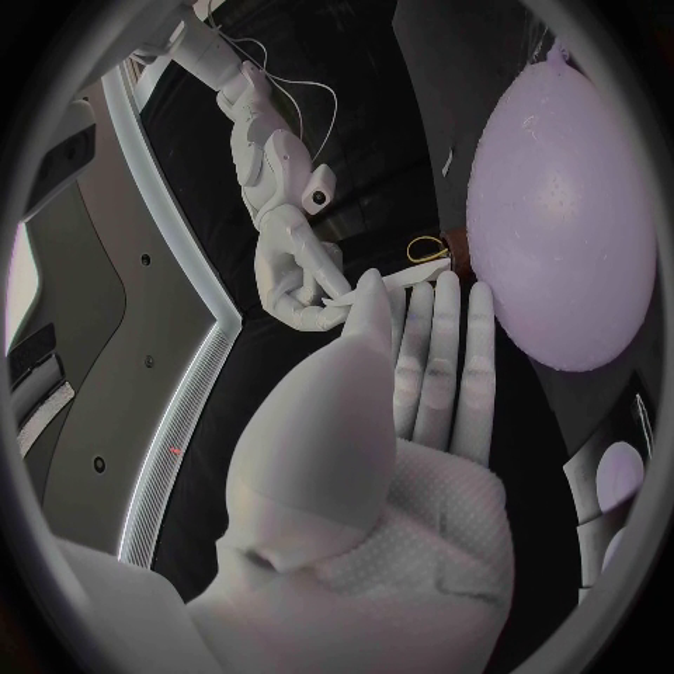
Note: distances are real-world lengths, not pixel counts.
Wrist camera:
Q1. how far apart point (212, 507) and point (214, 301)
A1. 1.278 m

Q2. From the camera's point of view, is point (212, 507) more than 0.5 m away?
A2. Yes

Q3. How far from the camera would you say point (226, 423) is?
A3. 1.023 m

Q4. camera to point (214, 301) distance pls
A4. 1.429 m

Q5. Check which of point (257, 311) and point (243, 236) is farther from the camera.
A5. Point (257, 311)

